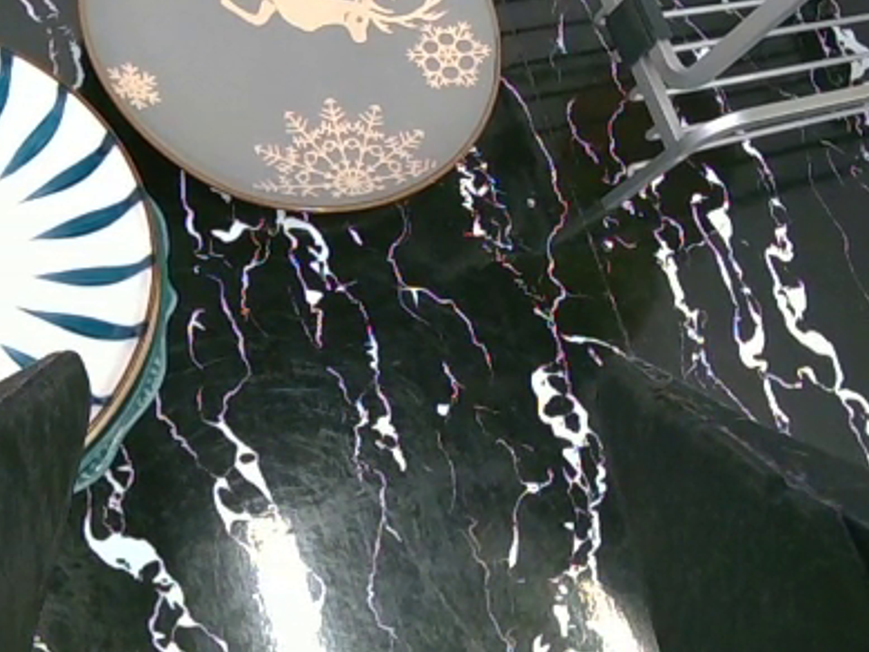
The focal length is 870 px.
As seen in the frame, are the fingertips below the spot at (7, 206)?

yes

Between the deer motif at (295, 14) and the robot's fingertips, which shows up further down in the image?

the robot's fingertips

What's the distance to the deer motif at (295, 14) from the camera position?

about 44.8 cm

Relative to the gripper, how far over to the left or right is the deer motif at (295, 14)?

3.3 cm to the left

